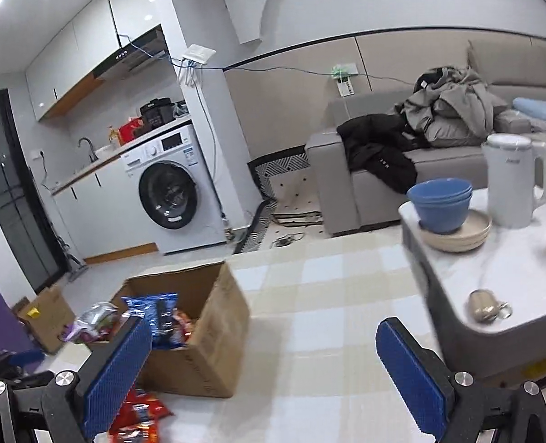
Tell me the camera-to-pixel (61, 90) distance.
about 211 centimeters
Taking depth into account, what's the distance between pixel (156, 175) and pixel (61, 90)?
about 173 centimeters
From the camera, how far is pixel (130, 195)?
about 229 centimeters
